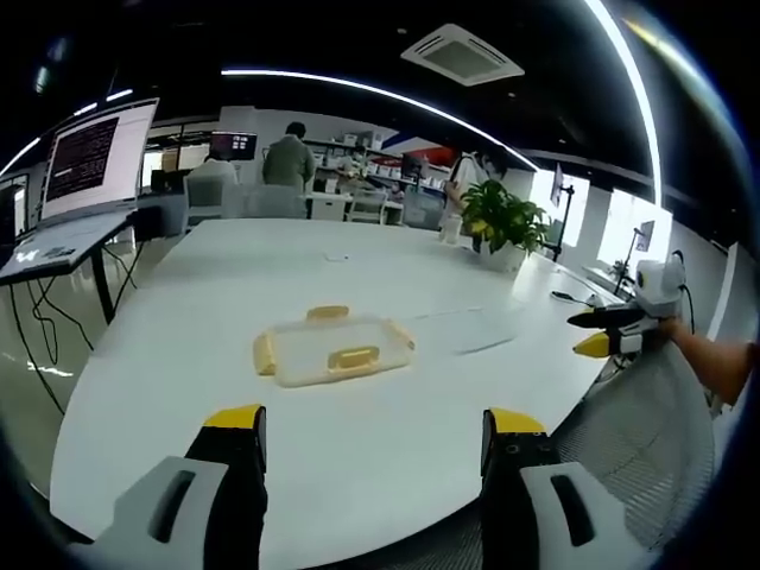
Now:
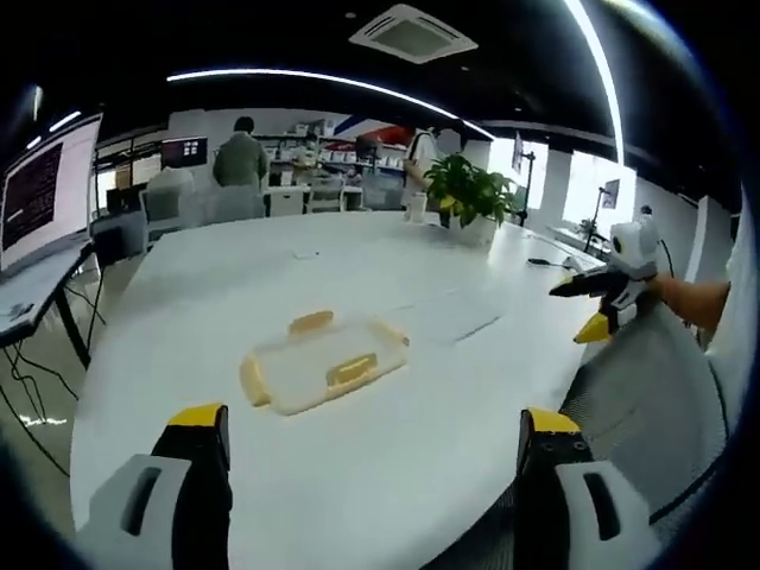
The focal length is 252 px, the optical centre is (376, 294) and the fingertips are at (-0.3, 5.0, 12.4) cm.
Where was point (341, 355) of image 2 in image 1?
[349, 346]
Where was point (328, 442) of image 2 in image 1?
[318, 416]
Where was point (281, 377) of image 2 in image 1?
[289, 354]
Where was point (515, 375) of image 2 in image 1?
[516, 393]
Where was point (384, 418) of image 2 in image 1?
[375, 406]
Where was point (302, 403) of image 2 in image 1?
[302, 378]
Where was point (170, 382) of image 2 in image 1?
[188, 344]
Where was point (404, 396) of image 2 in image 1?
[399, 391]
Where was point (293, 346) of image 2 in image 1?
[309, 330]
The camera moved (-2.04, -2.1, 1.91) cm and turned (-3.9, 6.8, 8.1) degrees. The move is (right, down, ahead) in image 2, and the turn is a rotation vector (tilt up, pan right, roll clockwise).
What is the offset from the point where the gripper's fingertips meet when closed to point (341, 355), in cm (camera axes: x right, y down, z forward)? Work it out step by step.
In image 1: (349, 346)
Lens distortion: small
Without the rotation = (349, 346) rotated by (3.9, -6.8, -8.1) degrees = (325, 335)
Shift in y = 335 - 355 = -20 px
Pixels from centre = 335 - 294 = 41 px
Depth = (focal length * move down - pixels from centre * move ahead) / shift = (252 * (-2.1) - 41 * 1.91) / (-20) = (-529.2 - 78.31) / (-20) = -607.51 / (-20) = 30.4 cm
Right of the camera: about -4.3 cm
Down from the camera: about 7.6 cm
From the fingertips = (right, down, depth) - fingertips = (-4.3, 7.6, 30.4) - (-0.3, 5.0, 12.4) = (-4.0, 2.6, 18.0) cm
Is that point where the fingertips would close? no
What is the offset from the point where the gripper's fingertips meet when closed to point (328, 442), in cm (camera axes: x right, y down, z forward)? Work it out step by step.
In image 1: (318, 416)
Lens distortion: too large to triangulate
Depth by eye: about 19.0 cm
Right of the camera: about -4.2 cm
Down from the camera: about 12.9 cm
From the fingertips = (right, down, depth) - fingertips = (-4.2, 12.9, 19.0) - (-0.3, 5.0, 12.4) = (-3.9, 7.9, 6.6) cm
Is that point where the fingertips would close? no
